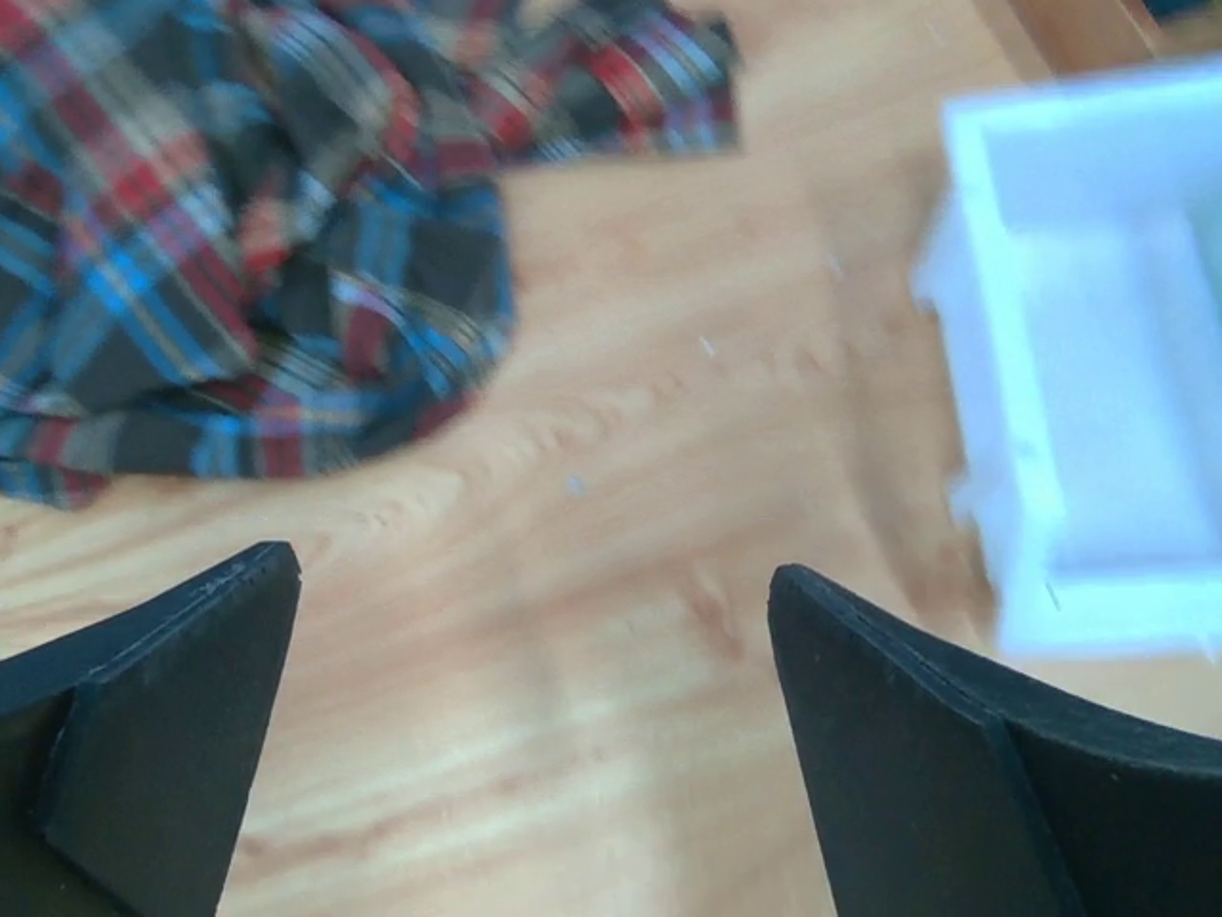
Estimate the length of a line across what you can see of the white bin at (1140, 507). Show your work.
True span ~ 18.8 cm
Opposite edges: (1121, 75), (1121, 652)
Apparent span = 652 - 75 = 577 px
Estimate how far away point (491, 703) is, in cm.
33.2
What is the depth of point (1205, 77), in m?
0.26
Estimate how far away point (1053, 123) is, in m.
0.27
